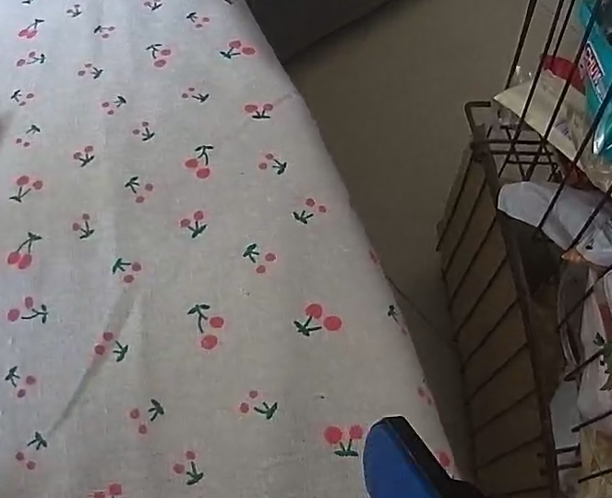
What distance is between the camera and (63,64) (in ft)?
0.897

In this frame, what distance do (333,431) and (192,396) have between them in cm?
5.1

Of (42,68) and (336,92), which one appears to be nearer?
(42,68)

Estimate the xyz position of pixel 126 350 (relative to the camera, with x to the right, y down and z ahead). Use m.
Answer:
(-0.066, 0.038, 0.201)

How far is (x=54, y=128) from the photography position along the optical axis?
25.2 cm

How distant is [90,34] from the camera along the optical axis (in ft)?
0.935

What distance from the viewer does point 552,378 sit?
1.046ft

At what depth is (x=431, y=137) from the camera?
654 mm

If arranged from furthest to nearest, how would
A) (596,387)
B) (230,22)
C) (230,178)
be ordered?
(230,22)
(596,387)
(230,178)

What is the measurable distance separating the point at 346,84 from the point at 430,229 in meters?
0.210

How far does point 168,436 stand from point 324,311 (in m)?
0.073

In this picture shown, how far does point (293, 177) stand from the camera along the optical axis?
242mm

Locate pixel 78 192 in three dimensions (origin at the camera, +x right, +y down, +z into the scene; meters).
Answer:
(-0.099, -0.025, 0.235)

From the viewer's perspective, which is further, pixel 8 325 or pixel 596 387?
pixel 596 387

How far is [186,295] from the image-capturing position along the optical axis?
0.214 metres

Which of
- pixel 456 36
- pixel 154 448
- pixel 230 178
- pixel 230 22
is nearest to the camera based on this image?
pixel 154 448

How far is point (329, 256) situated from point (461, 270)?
27.3 cm

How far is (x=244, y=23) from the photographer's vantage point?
0.968 feet

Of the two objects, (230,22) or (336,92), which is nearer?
(230,22)

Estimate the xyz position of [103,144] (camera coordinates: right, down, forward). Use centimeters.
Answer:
(-9.2, -4.9, 24.9)

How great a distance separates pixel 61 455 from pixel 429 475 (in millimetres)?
141

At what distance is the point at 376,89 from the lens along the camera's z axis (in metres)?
0.678

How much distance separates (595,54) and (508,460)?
10.20 inches
